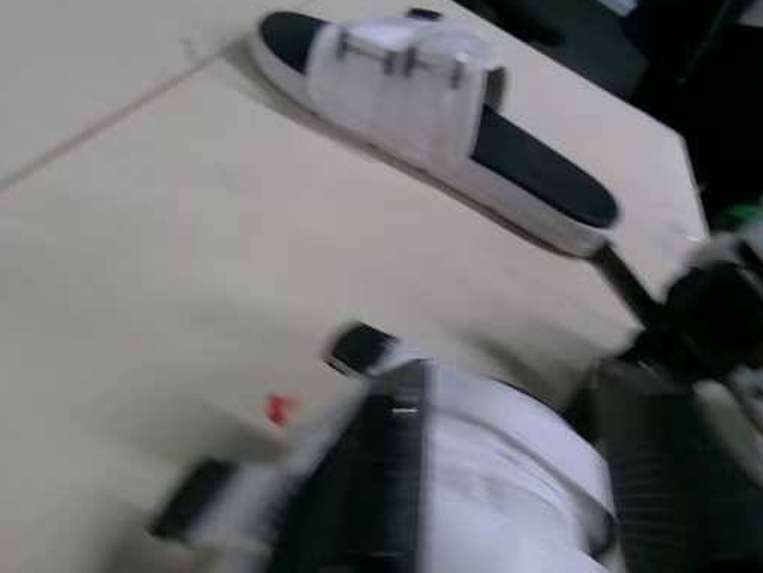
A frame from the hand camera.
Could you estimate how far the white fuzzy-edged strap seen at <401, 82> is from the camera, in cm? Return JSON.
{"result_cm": 33.9}
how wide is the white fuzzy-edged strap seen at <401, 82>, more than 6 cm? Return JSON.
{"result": true}
